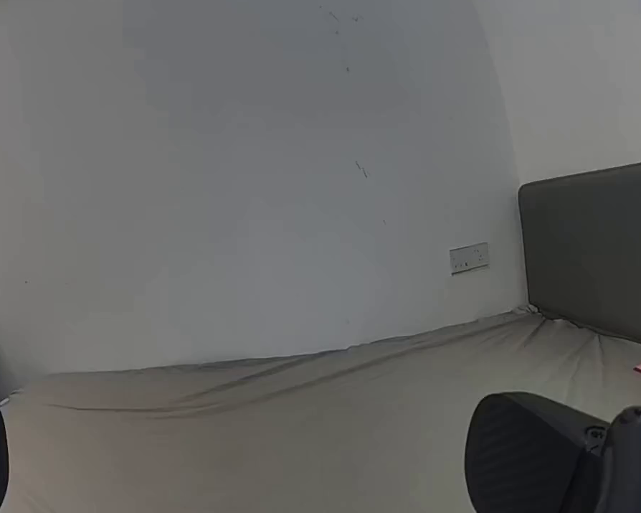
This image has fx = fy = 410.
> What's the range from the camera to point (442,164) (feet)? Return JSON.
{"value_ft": 5.0}
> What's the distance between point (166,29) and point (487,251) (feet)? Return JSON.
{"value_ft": 5.1}
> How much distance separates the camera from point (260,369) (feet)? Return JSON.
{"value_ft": 4.6}
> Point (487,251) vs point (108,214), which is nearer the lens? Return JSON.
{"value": "point (108,214)"}
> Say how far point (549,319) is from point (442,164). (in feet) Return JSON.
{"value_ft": 2.4}
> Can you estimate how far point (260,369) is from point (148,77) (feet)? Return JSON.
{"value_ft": 3.8}
